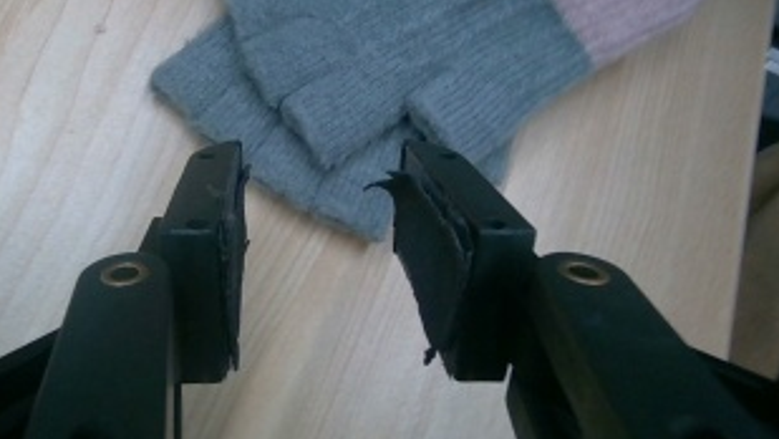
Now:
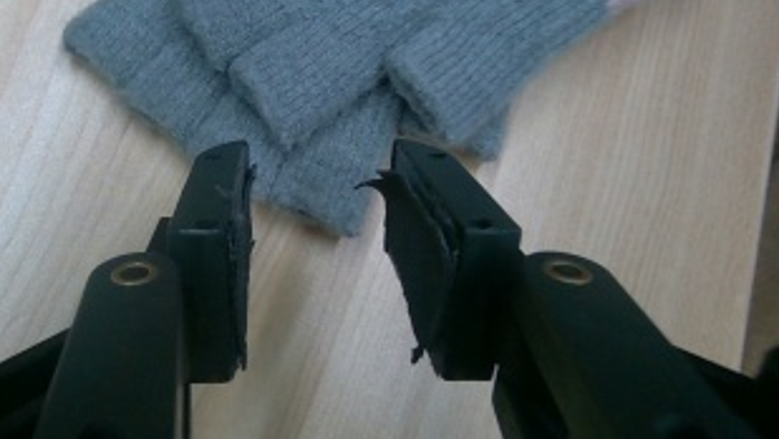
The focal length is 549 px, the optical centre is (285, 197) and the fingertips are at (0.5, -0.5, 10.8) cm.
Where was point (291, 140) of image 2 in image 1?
[329, 161]
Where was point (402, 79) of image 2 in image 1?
[419, 116]
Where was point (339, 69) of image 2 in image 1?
[368, 107]
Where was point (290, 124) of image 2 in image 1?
[329, 149]
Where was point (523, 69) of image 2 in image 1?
[520, 110]
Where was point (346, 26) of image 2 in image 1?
[375, 74]
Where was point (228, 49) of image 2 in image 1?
[280, 90]
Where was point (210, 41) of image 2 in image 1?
[266, 84]
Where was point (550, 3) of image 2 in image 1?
[543, 59]
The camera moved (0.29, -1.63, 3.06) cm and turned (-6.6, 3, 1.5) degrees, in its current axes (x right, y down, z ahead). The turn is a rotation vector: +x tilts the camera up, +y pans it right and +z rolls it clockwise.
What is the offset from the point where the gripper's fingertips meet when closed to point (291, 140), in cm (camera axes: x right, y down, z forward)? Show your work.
Match in image 1: (329, 161)
Lens distortion: small
Without the rotation = (329, 161) rotated by (6.6, -3, -1.5) degrees = (299, 96)
Shift in y = 96 − 140 = -44 px
Pixels from centre = 96 − 197 = -101 px
Depth = (focal length × move down − pixels from centre × move ahead) / shift = (549 × (-1.63) − (-101) × 3.06) / (-44) = (-894.87 − (-309.06)) / (-44) = -585.81 / (-44) = 13.3 cm
Right of the camera = (x − centre x) × depth / focal length = (291 − 285) × 13.3 / 549 = 0.1 cm
Down from the camera = (y − centre y) × depth / focal length = (140 − 197) × 13.3 / 549 = -1.4 cm
From the fingertips = (right, down, depth) − fingertips = (0.1, -1.4, 13.3) − (0.5, -0.5, 10.8) = (-0.4, -0.9, 2.5) cm
Would closing now pinch that exact spot? no
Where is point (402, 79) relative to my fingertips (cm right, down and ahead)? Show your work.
Match in image 1: (419, 116)
Lens distortion: small
Without the rotation = (419, 116) rotated by (6.6, -3, -1.5) degrees = (389, 48)
Shift in y = 48 − 79 = -31 px
Pixels from centre = 48 − 197 = -149 px
Depth = (focal length × move down − pixels from centre × move ahead) / shift = (549 × (-1.63) − (-149) × 3.06) / (-31) = (-894.87 − (-455.94)) / (-31) = -438.93 / (-31) = 14.2 cm
Right of the camera = (x − centre x) × depth / focal length = (402 − 285) × 14.2 / 549 = 3.0 cm
Down from the camera = (y − centre y) × depth / focal length = (79 − 197) × 14.2 / 549 = -3.1 cm
From the fingertips = (right, down, depth) − fingertips = (3.0, -3.1, 14.2) − (0.5, -0.5, 10.8) = (2.5, -2.6, 3.4) cm
Would closing now pinch that exact spot? no
